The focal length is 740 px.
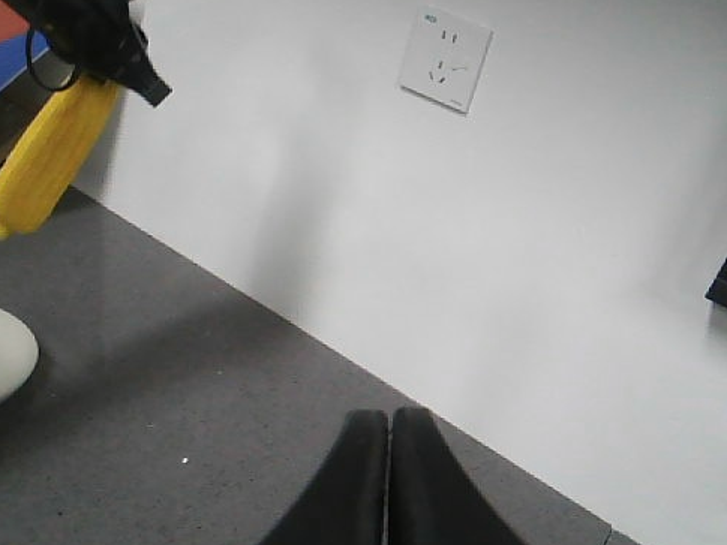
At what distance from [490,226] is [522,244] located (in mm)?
39

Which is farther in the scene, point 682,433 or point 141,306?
point 141,306

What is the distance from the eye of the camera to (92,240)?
1034 mm

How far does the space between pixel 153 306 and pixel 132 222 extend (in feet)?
0.689

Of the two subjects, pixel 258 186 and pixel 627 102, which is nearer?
pixel 627 102

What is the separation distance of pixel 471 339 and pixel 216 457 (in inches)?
12.04

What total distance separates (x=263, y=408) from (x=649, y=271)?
433 millimetres

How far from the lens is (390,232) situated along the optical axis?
34.01 inches

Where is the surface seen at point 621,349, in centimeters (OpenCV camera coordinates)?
(26.3, 7.9, 74.6)

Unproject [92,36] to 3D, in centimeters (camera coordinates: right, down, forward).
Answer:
(-19.3, -16.9, 54.7)

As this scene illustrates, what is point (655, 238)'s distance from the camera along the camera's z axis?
2.279 ft

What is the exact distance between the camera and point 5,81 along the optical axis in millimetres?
889

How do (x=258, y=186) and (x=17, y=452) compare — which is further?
(x=258, y=186)

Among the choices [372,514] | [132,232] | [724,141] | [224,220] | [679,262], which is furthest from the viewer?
[132,232]

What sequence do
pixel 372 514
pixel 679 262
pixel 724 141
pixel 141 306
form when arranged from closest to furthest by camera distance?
pixel 372 514 → pixel 724 141 → pixel 679 262 → pixel 141 306

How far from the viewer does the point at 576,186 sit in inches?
28.51

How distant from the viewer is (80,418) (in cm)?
74.8

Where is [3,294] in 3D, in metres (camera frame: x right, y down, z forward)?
(-0.414, 0.025, 0.885)

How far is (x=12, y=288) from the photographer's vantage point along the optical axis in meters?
0.900

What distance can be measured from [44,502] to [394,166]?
478mm

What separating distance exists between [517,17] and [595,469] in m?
0.481

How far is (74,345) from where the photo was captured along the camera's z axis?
2.757 ft

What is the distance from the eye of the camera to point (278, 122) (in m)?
0.908
